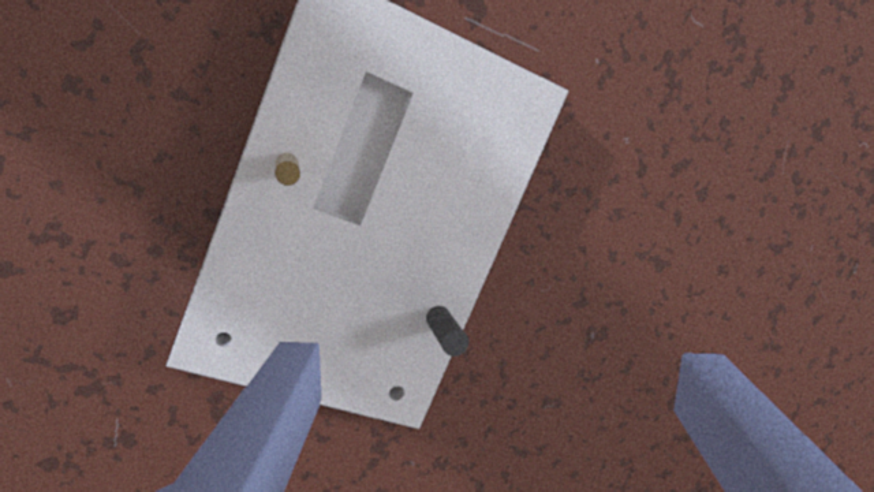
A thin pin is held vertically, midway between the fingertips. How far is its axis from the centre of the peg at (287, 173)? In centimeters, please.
5.1
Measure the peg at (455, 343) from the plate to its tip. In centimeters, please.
2.4
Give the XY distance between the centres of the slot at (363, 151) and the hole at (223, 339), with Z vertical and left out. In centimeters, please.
8.3
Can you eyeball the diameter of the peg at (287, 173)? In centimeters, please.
0.8
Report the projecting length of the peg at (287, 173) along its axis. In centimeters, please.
2.2
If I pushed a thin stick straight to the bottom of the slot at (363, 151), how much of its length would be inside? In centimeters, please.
0.8
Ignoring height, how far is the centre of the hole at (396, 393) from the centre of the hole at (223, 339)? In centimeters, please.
6.8
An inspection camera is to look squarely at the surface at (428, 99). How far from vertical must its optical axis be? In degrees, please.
0
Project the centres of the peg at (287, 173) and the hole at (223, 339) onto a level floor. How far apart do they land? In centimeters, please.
6.6
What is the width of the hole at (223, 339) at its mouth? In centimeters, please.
0.6
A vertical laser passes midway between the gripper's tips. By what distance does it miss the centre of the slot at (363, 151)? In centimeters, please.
3.9
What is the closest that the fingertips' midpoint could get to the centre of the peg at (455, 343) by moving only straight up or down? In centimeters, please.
3.1
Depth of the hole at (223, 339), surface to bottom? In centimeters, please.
0.9
